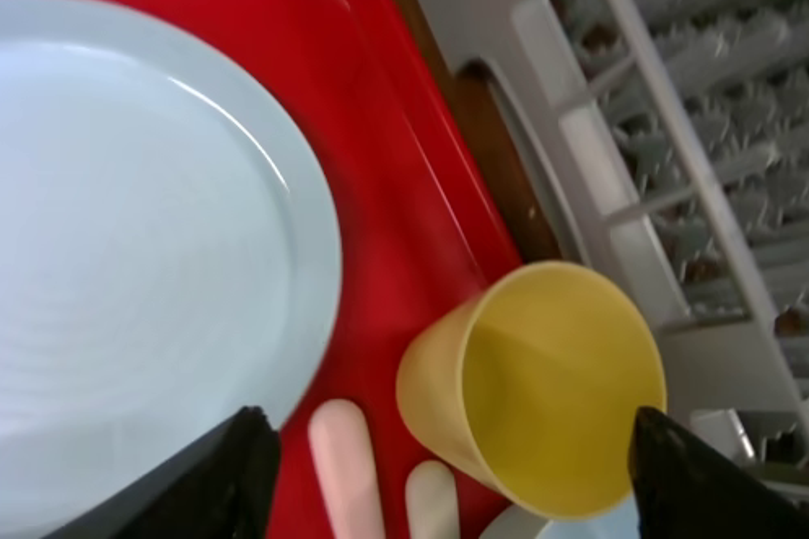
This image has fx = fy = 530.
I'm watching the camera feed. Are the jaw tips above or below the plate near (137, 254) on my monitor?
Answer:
below
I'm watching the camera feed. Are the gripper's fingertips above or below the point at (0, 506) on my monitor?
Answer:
above
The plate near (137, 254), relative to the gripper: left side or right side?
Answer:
left
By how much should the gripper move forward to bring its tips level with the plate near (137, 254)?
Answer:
roughly 9.8 centimeters
